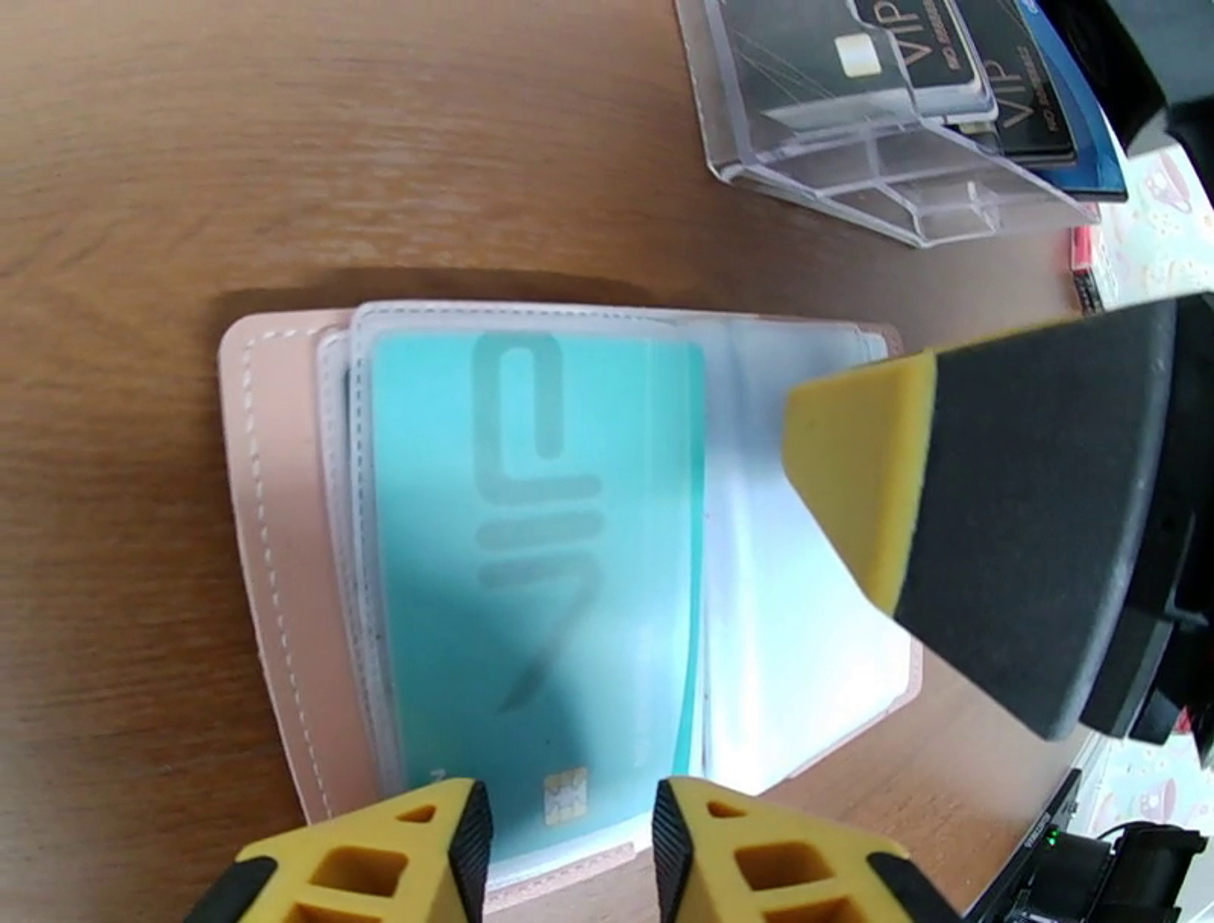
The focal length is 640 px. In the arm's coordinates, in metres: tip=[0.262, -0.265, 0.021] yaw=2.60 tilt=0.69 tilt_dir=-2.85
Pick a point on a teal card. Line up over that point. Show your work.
Teal card: pixel (531, 579)
Going straight down, the gripper lands at: (567, 769)
Gap right in the image ≈ -0.008 m
Gap up in the image ≈ 0.034 m
Image right, in the arm's axes = (cos(yaw), sin(yaw)) = (cos(2.60), sin(2.60)) = (-0.857, 0.516)
Image up, in the arm's axes = (-sin(yaw), cos(yaw)) = (-0.516, -0.857)
Move = gap right * image right + gap up * image up = -0.008 * (-0.857, 0.516) + 0.034 * (-0.516, -0.857) = (-0.011, -0.033) m
New position = tip + move = (0.262, -0.265) + (-0.011, -0.033) = (0.251, -0.298) m
Distance to move = sqrt((-0.011)^2 + (-0.033)^2) = 0.035 m
Lined up already (within 0.02 m)? 0.035 >= 0.02, so no
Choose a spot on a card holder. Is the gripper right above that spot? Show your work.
Card holder: pixel (281, 516)
Going straight down, the gripper lands at: (567, 769)
Gap right in the image ≈ -0.044 m
Gap up in the image ≈ 0.042 m
Image right, in the arm's axes = (cos(yaw), sin(yaw)) = (cos(2.60), sin(2.60)) = (-0.857, 0.516)
Image up, in the arm's axes = (-sin(yaw), cos(yaw)) = (-0.516, -0.857)
Move = gap right * image right + gap up * image up = -0.044 * (-0.857, 0.516) + 0.042 * (-0.516, -0.857) = (0.016, -0.059) m
New position = tip + move = (0.262, -0.265) + (0.016, -0.059) = (0.278, -0.324) m
Distance to move = sqrt(0.016^2 + (-0.059)^2) = 0.061 m
Lined up (within 0.02 m)? 0.061 >= 0.02, so no
